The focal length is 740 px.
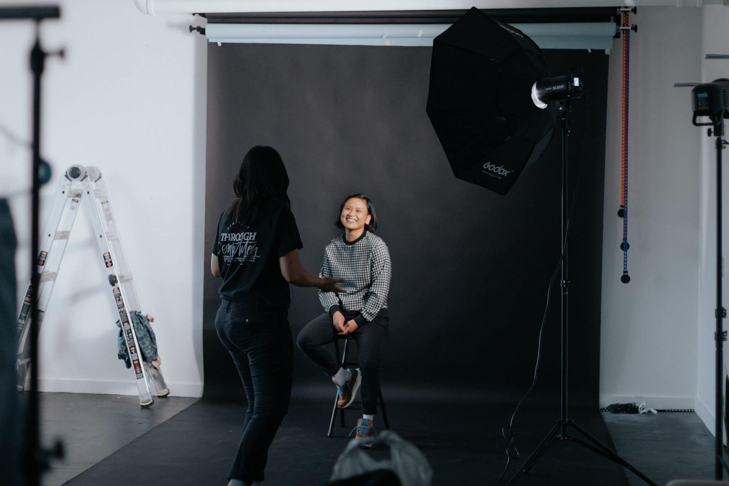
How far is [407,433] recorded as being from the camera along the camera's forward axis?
3947mm

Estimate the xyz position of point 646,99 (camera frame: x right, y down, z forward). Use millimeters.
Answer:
(1712, -871, 4515)

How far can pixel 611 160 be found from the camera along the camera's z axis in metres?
4.57

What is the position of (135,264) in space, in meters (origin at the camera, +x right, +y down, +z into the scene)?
(-1.51, 0.14, 4.83)

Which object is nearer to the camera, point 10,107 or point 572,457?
point 572,457

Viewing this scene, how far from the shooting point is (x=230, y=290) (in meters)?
2.63

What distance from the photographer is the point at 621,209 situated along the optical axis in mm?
4491

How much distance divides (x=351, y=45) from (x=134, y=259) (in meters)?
1.98

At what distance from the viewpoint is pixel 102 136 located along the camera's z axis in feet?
15.8

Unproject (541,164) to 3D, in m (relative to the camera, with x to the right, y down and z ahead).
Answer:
(1.08, -0.48, 4.53)

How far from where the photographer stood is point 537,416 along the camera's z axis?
4.36 metres

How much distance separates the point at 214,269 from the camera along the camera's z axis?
2838mm

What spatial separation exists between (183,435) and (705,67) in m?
3.60

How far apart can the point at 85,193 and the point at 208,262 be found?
2.89ft

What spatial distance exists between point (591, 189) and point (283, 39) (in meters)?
2.11

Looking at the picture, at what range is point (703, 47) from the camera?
4396mm

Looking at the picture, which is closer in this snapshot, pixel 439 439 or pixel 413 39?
pixel 439 439

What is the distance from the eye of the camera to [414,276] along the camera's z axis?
4646 mm

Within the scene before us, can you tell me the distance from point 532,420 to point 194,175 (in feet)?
8.45

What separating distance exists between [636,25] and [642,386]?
2.19 metres
